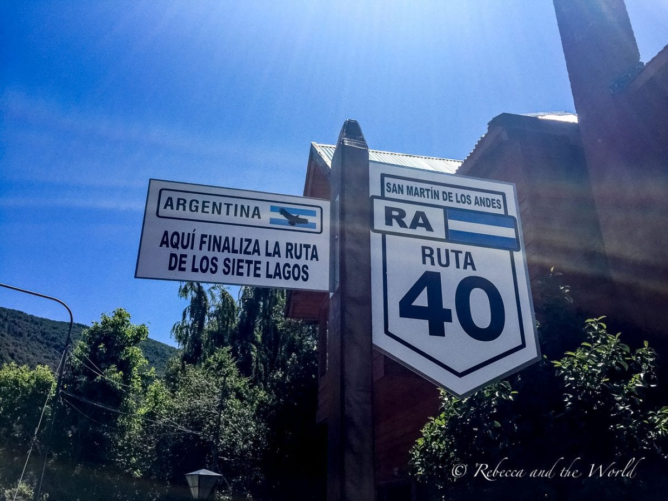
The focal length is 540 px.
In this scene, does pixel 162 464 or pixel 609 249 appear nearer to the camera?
pixel 609 249

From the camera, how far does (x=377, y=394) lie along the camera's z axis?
31.8ft

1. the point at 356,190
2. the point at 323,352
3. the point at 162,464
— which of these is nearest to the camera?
the point at 356,190

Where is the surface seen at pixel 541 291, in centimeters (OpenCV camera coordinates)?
(228, 46, 591)

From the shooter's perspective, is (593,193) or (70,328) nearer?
(593,193)

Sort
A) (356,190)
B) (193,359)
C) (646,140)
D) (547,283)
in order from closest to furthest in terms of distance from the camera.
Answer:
(356,190) → (547,283) → (646,140) → (193,359)

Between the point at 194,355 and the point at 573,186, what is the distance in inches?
946

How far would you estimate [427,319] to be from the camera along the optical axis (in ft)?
6.30

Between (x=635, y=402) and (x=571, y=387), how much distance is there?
0.46 metres

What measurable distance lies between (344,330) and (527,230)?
6552 millimetres

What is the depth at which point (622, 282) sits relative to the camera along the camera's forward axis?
22.9 feet

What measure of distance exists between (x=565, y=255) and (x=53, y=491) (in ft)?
119

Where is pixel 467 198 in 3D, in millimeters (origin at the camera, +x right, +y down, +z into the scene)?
(576, -224, 2316)

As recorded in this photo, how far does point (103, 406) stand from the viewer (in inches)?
1254

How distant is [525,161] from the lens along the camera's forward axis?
26.9 ft

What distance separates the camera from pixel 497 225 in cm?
229

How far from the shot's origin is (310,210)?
228cm

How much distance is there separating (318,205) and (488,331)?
86 cm

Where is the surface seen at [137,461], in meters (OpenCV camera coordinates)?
(-10.18, 10.90, 27.86)

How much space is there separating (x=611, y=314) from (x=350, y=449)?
21.7 feet

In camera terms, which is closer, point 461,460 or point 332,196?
point 332,196

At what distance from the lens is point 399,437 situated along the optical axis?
903 cm

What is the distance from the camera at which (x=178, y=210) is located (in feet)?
7.13
